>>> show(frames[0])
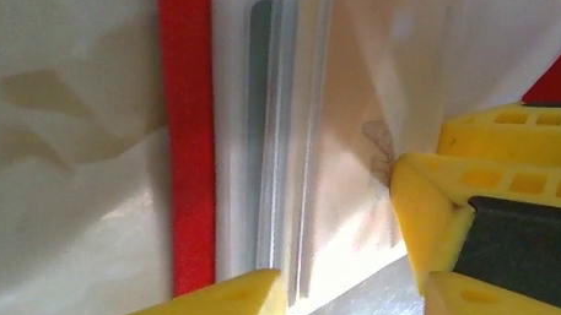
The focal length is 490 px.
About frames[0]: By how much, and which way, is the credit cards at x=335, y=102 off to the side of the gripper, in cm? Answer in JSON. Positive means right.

{"right_cm": -0.5}

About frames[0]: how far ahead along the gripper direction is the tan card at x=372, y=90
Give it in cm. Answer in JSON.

{"value_cm": 5.0}

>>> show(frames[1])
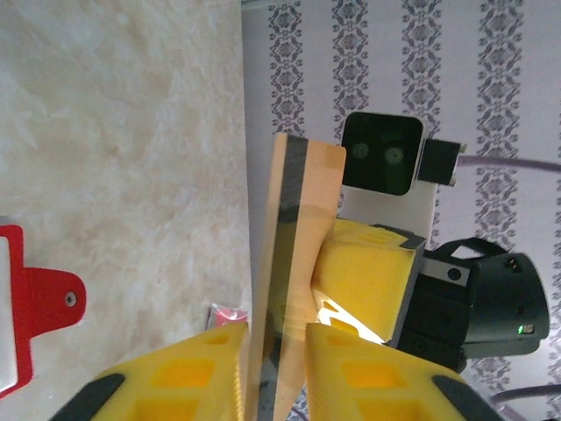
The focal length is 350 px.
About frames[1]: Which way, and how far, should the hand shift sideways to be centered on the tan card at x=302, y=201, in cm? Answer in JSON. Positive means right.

{"right_cm": 0.6}

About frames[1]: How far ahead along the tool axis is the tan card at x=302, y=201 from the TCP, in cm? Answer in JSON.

{"value_cm": 0.8}

